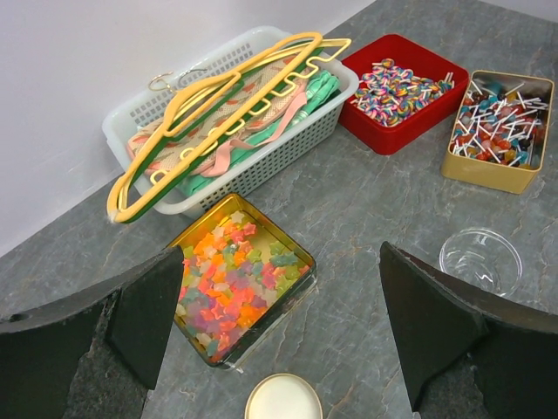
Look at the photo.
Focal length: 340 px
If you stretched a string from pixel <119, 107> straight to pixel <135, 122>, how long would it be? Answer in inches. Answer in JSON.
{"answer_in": 1.3}
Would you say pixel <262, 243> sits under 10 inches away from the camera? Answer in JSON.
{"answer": false}
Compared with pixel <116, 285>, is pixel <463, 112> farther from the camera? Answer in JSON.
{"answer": true}
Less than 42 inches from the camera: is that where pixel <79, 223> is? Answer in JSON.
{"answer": true}
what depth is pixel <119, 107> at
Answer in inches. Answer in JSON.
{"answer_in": 22.1}
